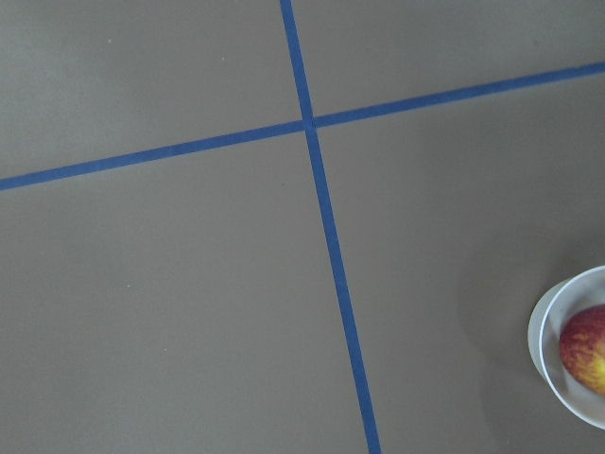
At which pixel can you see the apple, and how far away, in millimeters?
(588,348), 336 millimeters

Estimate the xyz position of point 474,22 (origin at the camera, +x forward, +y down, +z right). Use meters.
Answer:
(0.383, -0.181, 0.150)

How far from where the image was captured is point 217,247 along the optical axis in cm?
37.6

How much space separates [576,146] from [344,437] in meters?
0.312

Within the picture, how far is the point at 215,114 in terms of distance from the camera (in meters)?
0.385

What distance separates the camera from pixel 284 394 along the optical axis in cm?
36.4

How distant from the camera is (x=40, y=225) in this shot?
0.383 m

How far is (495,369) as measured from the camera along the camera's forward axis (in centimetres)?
36.0

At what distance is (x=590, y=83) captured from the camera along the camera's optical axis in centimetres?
37.6

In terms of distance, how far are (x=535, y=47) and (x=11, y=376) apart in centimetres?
53.3

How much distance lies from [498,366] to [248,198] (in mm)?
251

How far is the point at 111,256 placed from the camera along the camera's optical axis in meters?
0.378

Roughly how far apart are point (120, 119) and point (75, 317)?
0.176 metres

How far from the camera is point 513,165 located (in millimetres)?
372

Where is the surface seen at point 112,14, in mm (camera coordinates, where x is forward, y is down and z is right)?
(397, -194, -172)
